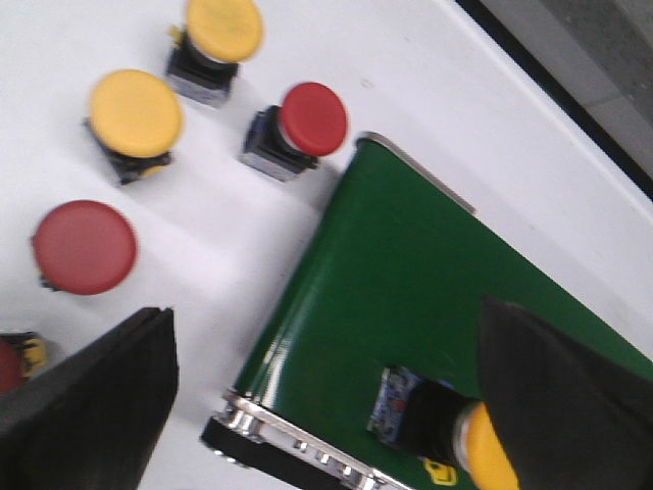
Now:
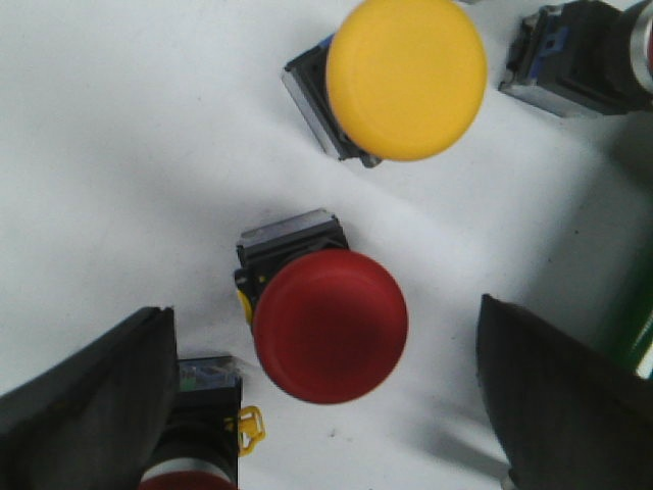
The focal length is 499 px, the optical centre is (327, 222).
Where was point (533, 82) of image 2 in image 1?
[249, 150]
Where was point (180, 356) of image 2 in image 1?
out of view
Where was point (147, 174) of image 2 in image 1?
out of view
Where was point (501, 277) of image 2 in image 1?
[247, 284]
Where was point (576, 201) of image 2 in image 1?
[298, 236]
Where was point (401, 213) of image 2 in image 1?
[172, 234]
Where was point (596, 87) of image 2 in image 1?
[279, 151]
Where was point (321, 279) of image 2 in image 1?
[78, 214]
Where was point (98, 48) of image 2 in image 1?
out of view
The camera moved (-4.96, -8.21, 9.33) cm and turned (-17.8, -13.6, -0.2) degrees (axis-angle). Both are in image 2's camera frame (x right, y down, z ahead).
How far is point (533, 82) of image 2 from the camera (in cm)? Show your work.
Same point in image 1: (249, 150)
Lens distortion: small
With the camera's turn undone = (249, 150) rotated by (17.8, 13.6, 0.2) degrees = (368, -21)
Parallax in x = 368 − 533 = -165 px
Pixels from centre = 368 − 327 = 41 px
Depth = (focal length × move right − pixels from centre × move ahead) ÷ parallax = (499 × (-4.96) − 41 × 9.33) ÷ (-165) = (-2475.04 − 382.53) ÷ (-165) = -2857.57 ÷ (-165) = 17.3 cm
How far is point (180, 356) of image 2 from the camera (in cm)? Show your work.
Same point in image 1: out of view, so can't triangulate
Depth ≈ 19.1 cm
